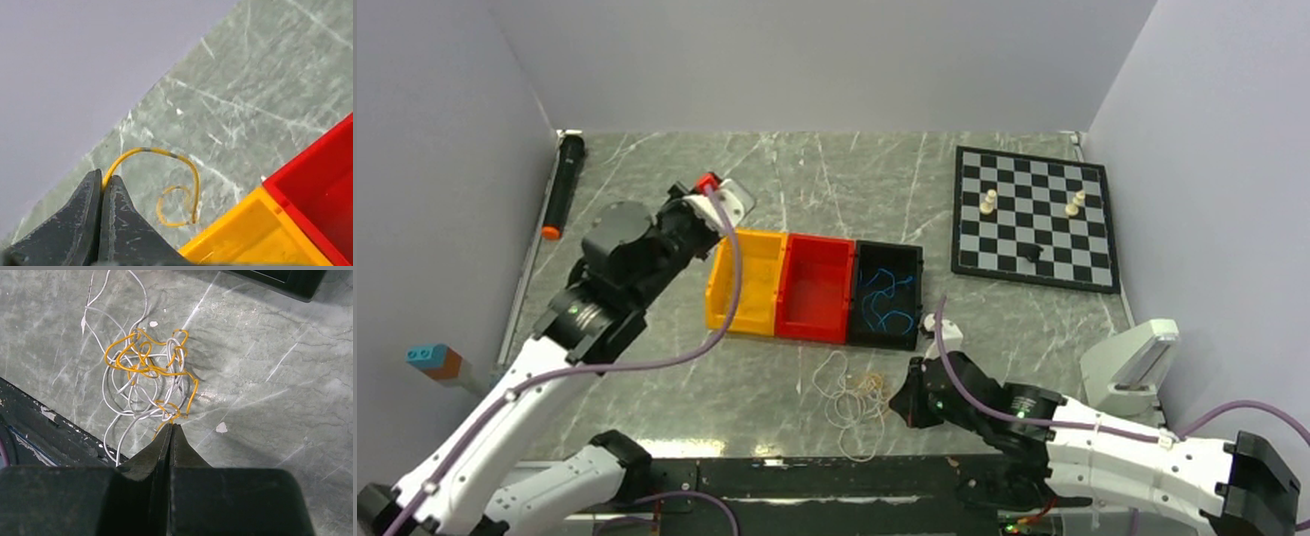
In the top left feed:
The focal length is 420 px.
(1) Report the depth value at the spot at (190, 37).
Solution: ~72.6 cm
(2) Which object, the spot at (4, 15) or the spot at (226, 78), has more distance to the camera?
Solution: the spot at (226, 78)
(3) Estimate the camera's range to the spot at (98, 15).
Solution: ~61.3 cm
